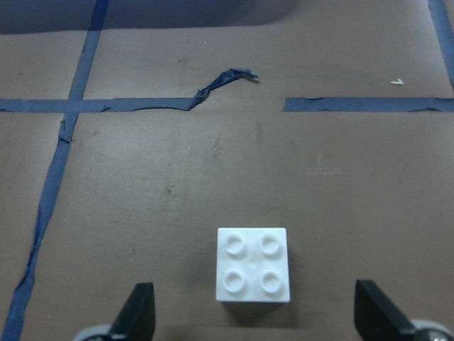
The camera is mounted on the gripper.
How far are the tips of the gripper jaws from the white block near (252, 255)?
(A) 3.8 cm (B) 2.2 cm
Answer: (B) 2.2 cm
